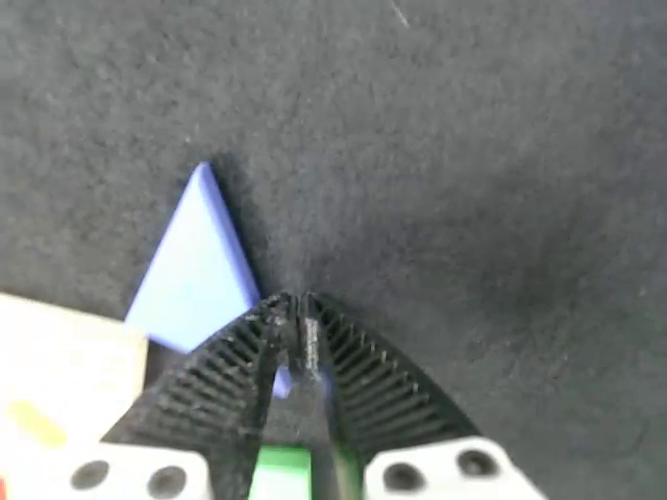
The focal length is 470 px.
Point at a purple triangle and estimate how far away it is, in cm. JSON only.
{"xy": [196, 270], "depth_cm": 11.7}
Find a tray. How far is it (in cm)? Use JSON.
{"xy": [63, 354], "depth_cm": 13.1}
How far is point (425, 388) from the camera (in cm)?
9.3
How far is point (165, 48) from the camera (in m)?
0.100
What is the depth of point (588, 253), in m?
0.119
